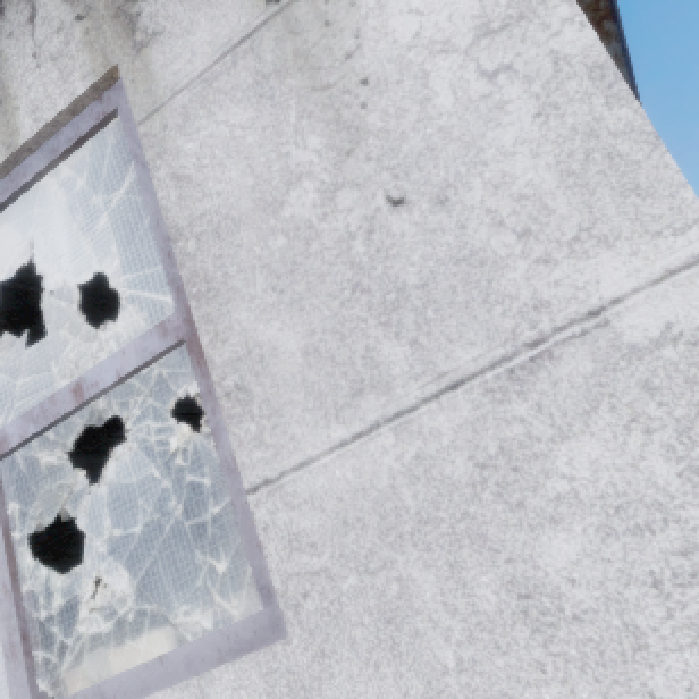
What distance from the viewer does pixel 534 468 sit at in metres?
1.70

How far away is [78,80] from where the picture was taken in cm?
282

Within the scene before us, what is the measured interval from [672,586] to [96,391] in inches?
75.5

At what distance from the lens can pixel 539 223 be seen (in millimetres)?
1803

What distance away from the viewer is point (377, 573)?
1.85 metres

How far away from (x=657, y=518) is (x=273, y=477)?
102 cm

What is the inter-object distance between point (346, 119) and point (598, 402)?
1.11 metres

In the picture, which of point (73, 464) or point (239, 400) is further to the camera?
point (73, 464)

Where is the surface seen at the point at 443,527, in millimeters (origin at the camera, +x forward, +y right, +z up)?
(1783, 237, -444)

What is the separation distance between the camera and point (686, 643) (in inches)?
58.1

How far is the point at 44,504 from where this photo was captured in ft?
39.1

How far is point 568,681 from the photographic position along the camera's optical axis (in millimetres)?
1576

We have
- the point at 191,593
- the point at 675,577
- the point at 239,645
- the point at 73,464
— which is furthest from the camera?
the point at 191,593

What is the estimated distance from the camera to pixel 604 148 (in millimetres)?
1753

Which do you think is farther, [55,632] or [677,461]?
[55,632]

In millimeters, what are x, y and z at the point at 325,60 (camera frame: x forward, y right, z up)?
(2237, -67, 879)

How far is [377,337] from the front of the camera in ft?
6.47

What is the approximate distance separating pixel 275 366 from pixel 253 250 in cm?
38

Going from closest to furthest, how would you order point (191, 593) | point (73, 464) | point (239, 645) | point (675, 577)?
point (675, 577) < point (239, 645) < point (73, 464) < point (191, 593)

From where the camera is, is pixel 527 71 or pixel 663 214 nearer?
pixel 663 214

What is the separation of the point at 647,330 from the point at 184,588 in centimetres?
2004

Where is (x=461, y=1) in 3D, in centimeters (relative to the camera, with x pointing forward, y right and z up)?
(203, 32, 97)

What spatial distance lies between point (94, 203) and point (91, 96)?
241cm
